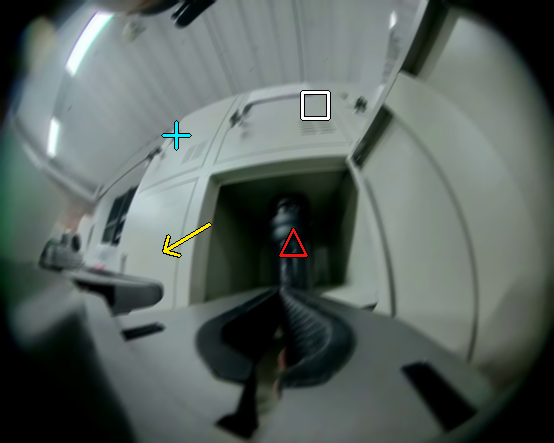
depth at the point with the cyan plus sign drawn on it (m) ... 0.37
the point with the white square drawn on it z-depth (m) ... 0.27
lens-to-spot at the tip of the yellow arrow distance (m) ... 0.18
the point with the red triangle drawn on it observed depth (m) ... 0.22
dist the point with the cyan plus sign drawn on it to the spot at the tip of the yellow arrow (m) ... 0.46
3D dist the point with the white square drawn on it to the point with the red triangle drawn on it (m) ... 0.36
